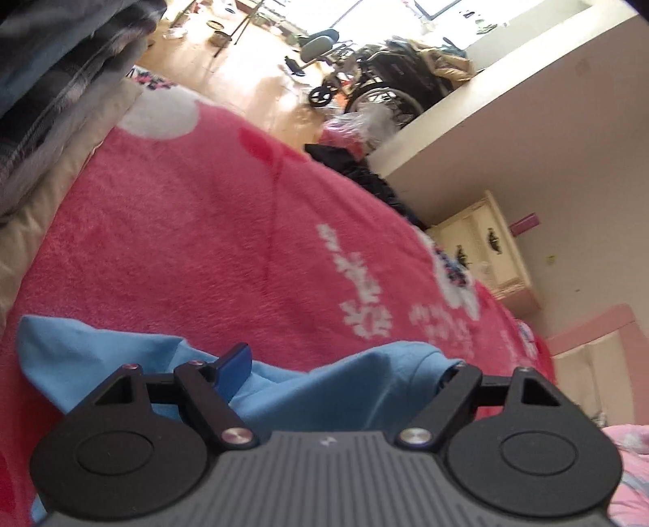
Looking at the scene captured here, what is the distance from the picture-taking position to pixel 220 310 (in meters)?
0.199

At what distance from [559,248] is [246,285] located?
1.761m

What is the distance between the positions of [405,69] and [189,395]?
6.034 ft

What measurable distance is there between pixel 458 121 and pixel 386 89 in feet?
1.623

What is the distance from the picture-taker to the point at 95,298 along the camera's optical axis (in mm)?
138

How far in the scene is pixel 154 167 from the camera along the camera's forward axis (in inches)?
7.82

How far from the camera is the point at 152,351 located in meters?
0.141

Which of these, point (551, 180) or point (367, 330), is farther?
point (551, 180)

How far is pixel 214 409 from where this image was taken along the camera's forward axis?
7.0 cm

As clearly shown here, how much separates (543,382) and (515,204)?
183.0 centimetres

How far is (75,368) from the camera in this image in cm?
10.2

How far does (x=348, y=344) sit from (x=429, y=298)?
8.05 inches

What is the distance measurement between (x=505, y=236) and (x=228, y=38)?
1.992 metres

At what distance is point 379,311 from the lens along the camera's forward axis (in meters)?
0.327

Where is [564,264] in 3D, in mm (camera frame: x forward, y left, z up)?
(1291, -1281, 55)

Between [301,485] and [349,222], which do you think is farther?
[349,222]

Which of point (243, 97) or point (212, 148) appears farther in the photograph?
point (243, 97)

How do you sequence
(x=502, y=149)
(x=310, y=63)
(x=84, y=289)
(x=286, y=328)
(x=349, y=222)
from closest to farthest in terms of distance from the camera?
(x=84, y=289), (x=286, y=328), (x=349, y=222), (x=502, y=149), (x=310, y=63)

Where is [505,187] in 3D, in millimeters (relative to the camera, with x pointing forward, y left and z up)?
(1451, -991, 490)

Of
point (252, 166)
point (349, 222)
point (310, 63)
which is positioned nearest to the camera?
point (252, 166)

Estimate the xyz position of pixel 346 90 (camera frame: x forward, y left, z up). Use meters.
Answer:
(1.728, -0.114, 1.209)

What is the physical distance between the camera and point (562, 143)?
3.937ft

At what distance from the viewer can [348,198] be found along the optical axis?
380 millimetres
